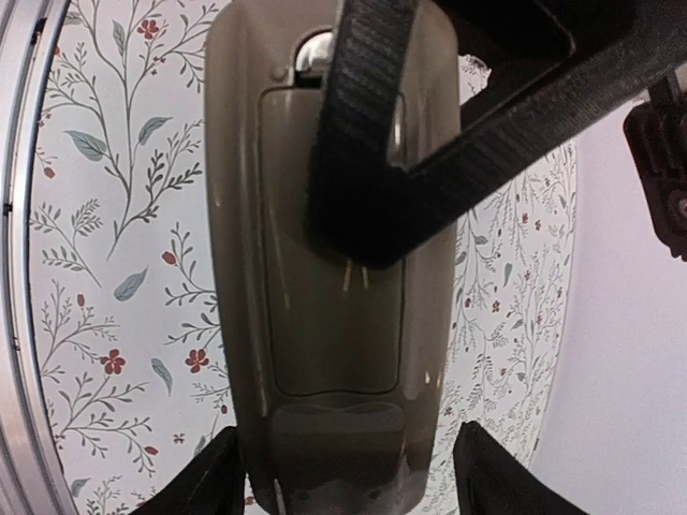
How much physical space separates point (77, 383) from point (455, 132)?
27.5cm

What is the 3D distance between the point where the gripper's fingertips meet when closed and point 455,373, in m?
0.348

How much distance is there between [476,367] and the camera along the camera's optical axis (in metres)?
0.426

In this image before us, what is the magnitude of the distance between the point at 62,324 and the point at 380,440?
0.233m

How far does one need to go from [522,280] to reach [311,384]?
1.524ft

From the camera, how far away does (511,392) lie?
1.600 feet

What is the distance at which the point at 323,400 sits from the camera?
6.8 cm

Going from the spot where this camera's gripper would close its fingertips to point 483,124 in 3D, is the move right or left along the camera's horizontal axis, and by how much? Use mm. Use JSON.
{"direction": "right", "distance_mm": 18}

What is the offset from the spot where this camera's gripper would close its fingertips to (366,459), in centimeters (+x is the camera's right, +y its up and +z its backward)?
(0.3, 0.7, 2.0)

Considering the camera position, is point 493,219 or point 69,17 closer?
point 69,17

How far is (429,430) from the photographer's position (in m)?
0.079

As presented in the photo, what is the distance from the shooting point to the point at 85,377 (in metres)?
0.204

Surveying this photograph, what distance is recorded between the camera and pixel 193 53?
0.221 meters

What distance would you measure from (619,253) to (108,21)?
2.384 ft

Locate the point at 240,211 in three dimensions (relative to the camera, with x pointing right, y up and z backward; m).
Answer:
(-0.018, 0.007, -0.060)

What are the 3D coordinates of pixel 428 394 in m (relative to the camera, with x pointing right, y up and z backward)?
(0.018, -0.030, -0.075)

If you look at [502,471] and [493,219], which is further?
[493,219]

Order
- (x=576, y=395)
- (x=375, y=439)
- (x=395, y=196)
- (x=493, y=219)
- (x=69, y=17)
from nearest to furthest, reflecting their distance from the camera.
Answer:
1. (x=395, y=196)
2. (x=375, y=439)
3. (x=69, y=17)
4. (x=493, y=219)
5. (x=576, y=395)

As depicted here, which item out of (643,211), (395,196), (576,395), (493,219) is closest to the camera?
(395,196)

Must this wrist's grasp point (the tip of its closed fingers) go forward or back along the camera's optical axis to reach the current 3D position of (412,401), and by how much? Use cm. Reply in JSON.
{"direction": "back", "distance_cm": 2.1}

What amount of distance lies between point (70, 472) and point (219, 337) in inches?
6.85

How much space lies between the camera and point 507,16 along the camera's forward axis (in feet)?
0.231

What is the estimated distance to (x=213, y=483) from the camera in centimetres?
6.9

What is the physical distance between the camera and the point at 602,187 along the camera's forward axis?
0.525 m

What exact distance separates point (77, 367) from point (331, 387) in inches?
9.16

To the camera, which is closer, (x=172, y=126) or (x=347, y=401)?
(x=347, y=401)

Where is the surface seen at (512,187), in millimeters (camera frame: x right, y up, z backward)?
(212, 88, -429)
